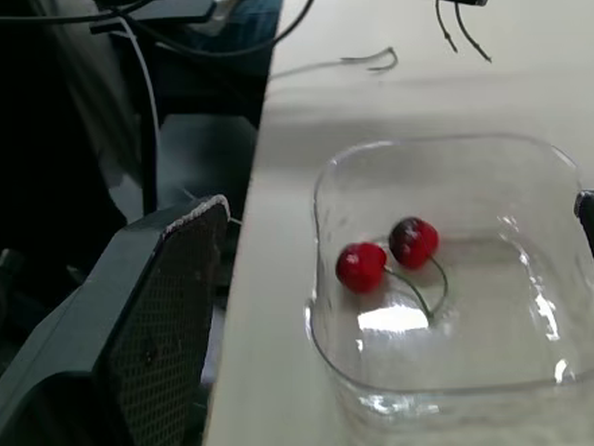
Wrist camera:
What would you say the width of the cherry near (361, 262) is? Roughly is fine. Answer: ~1 inch
